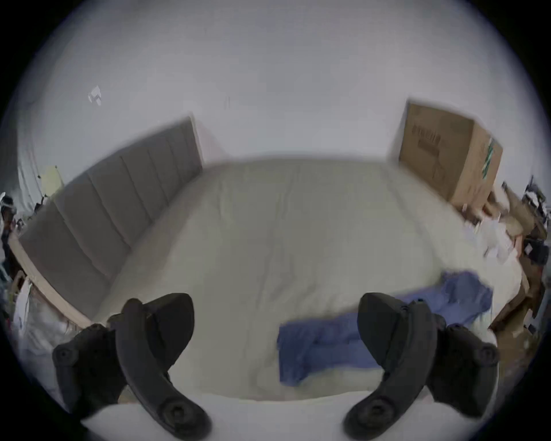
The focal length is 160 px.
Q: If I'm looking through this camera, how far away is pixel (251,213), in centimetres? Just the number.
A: 61.7
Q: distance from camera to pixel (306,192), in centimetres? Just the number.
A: 71.2
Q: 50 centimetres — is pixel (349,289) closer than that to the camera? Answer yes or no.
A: Yes
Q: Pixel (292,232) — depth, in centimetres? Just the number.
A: 51.8
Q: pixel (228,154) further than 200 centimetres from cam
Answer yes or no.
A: No
